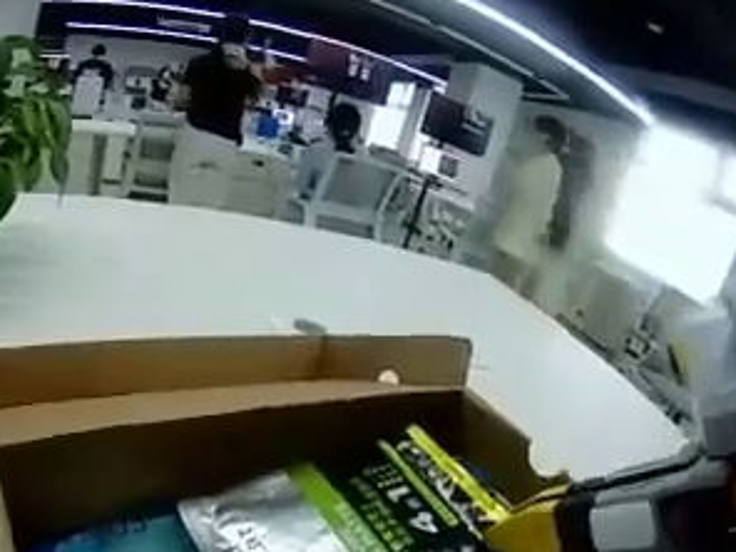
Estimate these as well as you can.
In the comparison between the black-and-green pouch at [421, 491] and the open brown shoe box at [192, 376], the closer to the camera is the black-and-green pouch.
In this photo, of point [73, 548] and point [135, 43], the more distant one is point [135, 43].
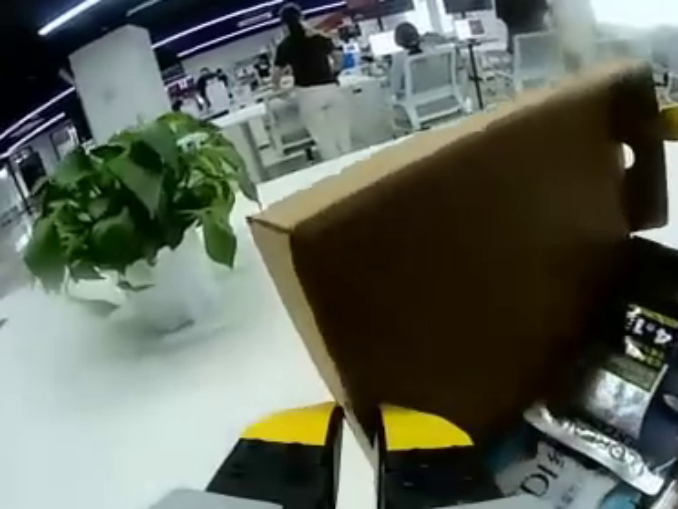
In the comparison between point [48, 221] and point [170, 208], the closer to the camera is point [48, 221].
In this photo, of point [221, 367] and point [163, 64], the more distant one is point [163, 64].
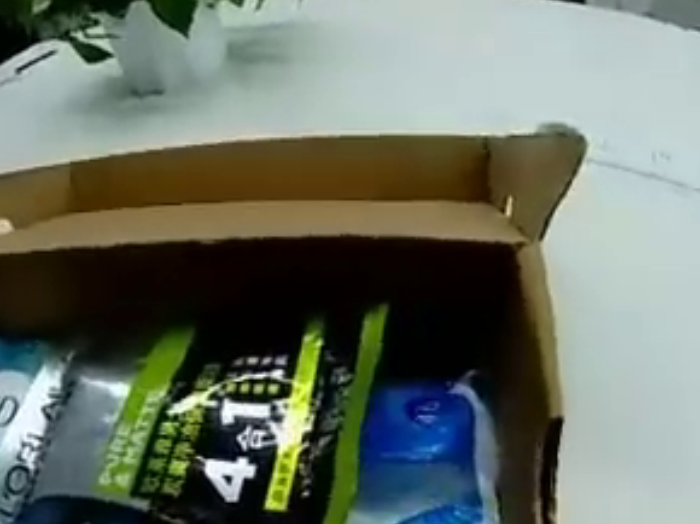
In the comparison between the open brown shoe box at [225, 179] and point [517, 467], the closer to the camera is point [517, 467].
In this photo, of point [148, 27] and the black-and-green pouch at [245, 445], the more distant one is point [148, 27].
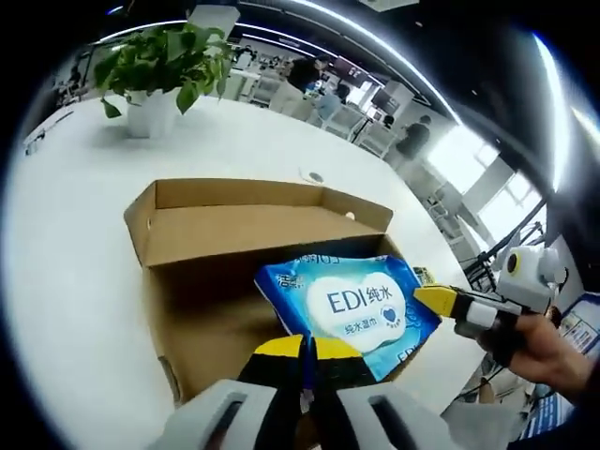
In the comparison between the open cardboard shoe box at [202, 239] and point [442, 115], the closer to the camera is the open cardboard shoe box at [202, 239].
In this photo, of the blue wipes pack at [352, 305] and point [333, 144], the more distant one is point [333, 144].
